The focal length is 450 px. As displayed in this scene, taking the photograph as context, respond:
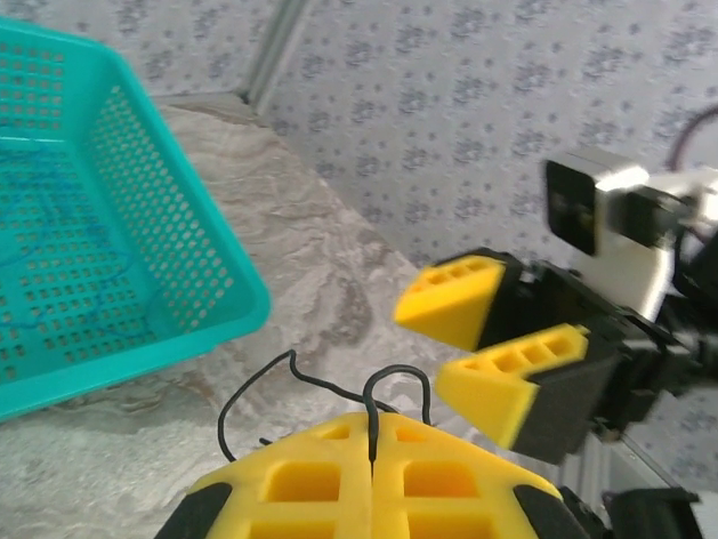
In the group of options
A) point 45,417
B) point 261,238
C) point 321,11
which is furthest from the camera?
point 321,11

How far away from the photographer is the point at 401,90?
2.243 feet

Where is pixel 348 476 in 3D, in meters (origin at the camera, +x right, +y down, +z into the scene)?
(-0.001, 0.031, 0.066)

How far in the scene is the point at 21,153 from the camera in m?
0.431

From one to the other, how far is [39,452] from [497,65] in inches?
25.50

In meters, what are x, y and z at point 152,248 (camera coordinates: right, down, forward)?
(-0.187, -0.019, 0.407)

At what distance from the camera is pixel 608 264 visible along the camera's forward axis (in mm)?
217

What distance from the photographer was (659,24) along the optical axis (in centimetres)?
51.4

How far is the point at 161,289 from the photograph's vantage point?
0.400 meters

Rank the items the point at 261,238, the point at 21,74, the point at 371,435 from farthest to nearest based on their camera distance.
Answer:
the point at 261,238 > the point at 21,74 > the point at 371,435

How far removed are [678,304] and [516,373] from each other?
129 millimetres

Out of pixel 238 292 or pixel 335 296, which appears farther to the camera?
pixel 335 296

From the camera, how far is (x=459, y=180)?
69.1 centimetres

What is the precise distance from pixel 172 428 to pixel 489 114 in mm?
559

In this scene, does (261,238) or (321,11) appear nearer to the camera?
(261,238)

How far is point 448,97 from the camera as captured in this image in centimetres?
65.5

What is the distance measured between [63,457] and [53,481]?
1.5cm

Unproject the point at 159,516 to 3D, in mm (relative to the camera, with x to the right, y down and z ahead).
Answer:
(-137, 169, 305)

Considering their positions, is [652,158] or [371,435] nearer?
[371,435]

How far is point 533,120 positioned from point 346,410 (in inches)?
18.10

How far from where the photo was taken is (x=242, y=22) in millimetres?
671

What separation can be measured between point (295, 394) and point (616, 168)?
0.335 metres

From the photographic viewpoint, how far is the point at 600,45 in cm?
54.6
